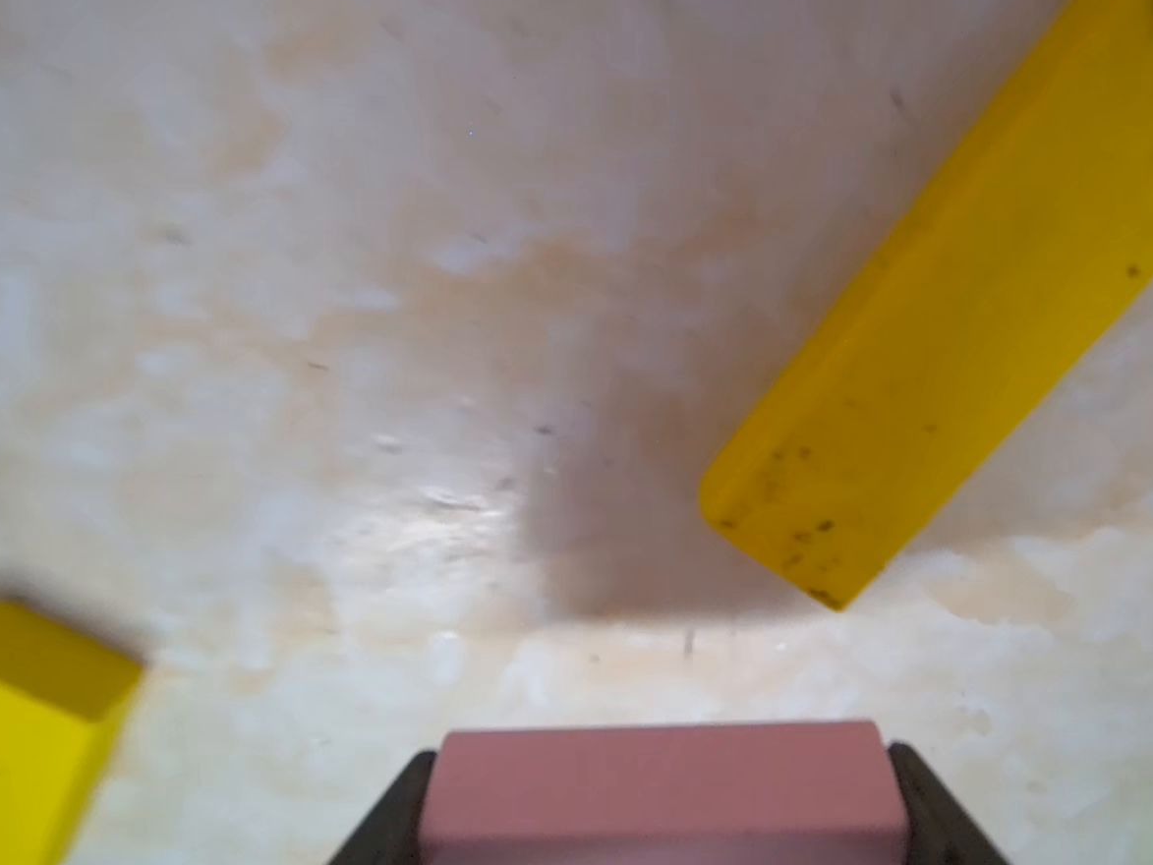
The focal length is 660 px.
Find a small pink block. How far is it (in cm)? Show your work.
Location: (614, 847)
Endpoints: (423, 854), (906, 840)
Size in pixels = √((906 − 423)² + (854 − 840)²) = 483 px
True size ≈ 5.9 cm
Distance = focal length × true size ÷ size in pixels = 660 × 5.9 ÷ 483 = 8.1 cm
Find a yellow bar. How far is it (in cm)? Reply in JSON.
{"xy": [1145, 106], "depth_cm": 8.6}
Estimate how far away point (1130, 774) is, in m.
0.14
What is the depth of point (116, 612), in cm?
12.9
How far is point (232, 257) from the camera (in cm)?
10.6
